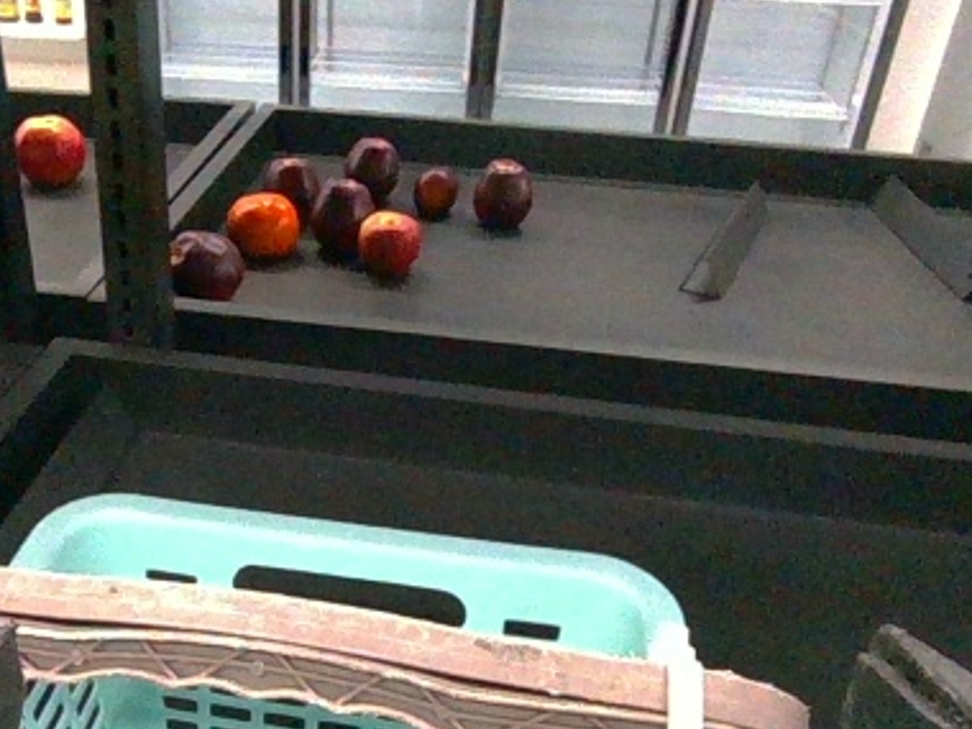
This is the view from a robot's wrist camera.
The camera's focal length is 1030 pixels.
(1) Work out how far the handle at x=290, y=640 is from the camera's viewpoint. Report lengths in millimeters. Digits only.
Solution: 263
(2) For alignment with the handle at x=290, y=640, what lateral step should the arm take (millimeters)?
Solution: 21 to the left
